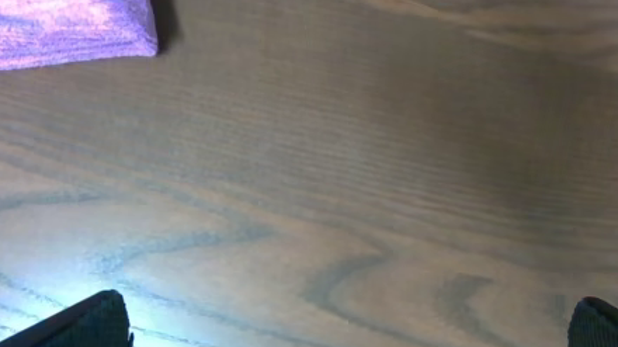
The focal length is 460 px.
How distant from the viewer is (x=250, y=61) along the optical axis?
33.2cm

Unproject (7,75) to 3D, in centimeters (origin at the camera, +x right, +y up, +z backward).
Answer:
(-20.5, 6.7, -32.4)

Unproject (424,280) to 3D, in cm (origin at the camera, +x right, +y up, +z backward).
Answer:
(8.1, -7.4, -31.4)

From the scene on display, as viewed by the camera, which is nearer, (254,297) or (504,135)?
(254,297)

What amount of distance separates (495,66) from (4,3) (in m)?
0.343

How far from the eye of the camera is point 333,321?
0.309 metres

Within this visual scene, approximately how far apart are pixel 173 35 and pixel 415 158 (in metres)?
0.195

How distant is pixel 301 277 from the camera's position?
0.312 m

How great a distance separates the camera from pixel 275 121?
326 mm

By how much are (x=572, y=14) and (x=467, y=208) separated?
7.20 inches

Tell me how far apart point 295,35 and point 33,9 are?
172 millimetres

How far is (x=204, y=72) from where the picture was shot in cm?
33.0

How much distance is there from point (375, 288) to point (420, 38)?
0.188 metres

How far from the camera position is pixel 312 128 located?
0.326 m

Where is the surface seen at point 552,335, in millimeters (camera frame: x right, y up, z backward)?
(173, -115, -312)

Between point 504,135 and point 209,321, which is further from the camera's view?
point 504,135

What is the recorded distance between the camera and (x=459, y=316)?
0.311 metres

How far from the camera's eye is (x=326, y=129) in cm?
32.7

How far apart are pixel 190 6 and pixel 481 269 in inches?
11.11

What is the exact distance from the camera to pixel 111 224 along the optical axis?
0.313 metres
